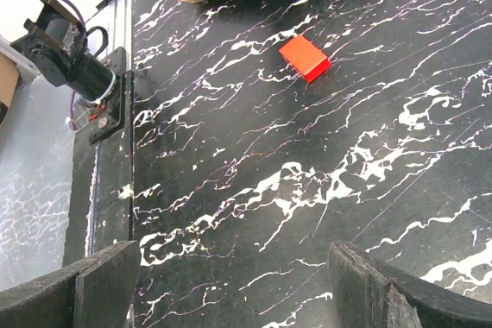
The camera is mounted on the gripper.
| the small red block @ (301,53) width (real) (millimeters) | 29 |
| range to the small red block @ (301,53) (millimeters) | 357 |
